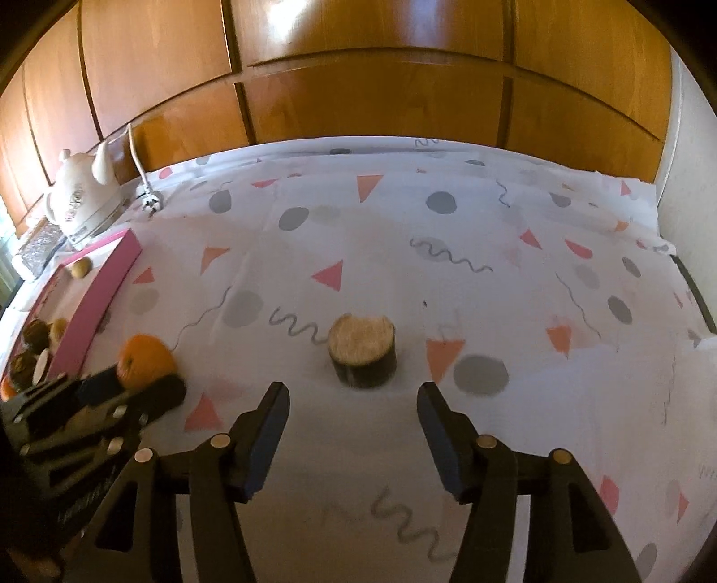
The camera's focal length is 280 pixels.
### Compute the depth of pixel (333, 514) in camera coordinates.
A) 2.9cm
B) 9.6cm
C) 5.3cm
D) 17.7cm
B

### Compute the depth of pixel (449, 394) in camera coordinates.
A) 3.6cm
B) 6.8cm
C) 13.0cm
C

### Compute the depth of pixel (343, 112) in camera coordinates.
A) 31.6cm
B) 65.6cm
A

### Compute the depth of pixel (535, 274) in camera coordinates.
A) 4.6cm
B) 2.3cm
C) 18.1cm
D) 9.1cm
C

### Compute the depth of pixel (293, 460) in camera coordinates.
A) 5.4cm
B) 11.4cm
B

